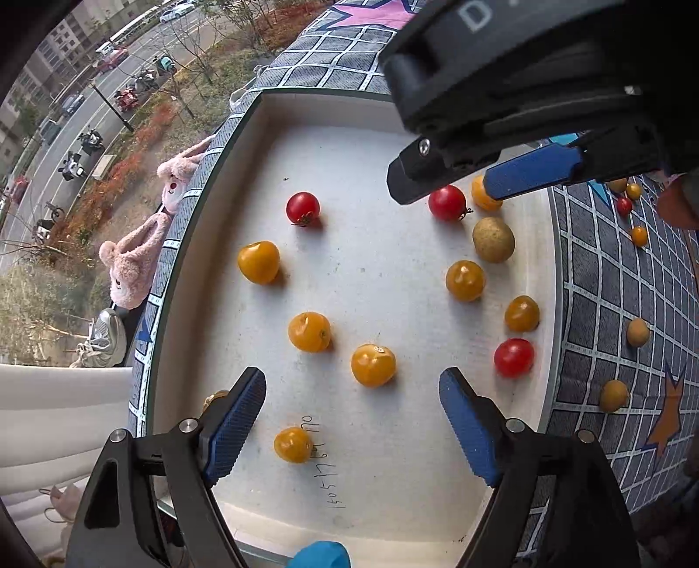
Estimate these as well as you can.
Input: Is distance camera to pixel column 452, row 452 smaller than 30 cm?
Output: yep
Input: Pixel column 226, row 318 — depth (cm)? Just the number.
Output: 15.0
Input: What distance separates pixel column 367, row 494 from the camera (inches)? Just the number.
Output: 5.1
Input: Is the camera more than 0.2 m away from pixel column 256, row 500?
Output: nope
